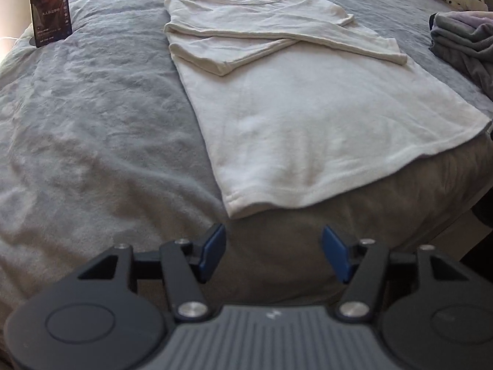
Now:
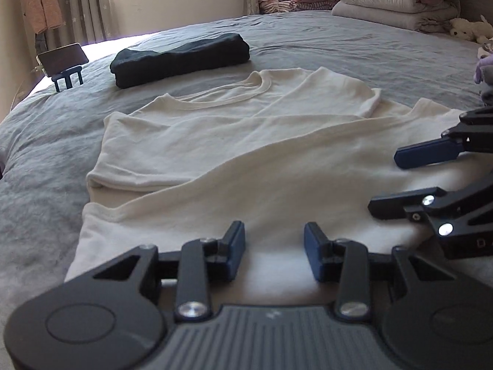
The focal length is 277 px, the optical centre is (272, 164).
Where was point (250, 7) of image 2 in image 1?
out of view
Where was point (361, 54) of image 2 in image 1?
out of view
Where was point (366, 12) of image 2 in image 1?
out of view
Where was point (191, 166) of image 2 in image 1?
[232, 27]
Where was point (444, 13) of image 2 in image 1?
out of view
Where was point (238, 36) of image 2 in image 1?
out of view
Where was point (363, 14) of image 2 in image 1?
out of view
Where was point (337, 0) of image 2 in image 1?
out of view
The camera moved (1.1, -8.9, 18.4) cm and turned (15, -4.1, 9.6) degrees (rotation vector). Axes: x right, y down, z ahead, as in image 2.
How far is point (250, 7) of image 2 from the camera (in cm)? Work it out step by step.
In image 1: out of view, so can't triangulate
Estimated depth ≈ 224.6 cm
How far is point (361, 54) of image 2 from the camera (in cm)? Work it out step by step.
In image 1: out of view, so can't triangulate
Estimated depth ≈ 56.2 cm
